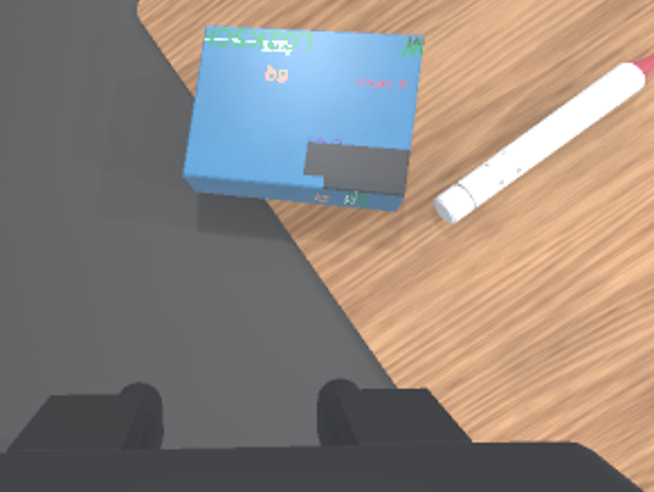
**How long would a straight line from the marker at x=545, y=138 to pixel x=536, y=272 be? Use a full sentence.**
The direct distance between the marker at x=545, y=138 and pixel x=536, y=272 works out to 5.4 centimetres.

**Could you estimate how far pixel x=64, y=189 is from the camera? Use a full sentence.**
The image puts pixel x=64, y=189 at a depth of 23.6 centimetres.

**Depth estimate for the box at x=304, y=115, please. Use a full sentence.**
The box at x=304, y=115 sits 21.4 centimetres from the camera.

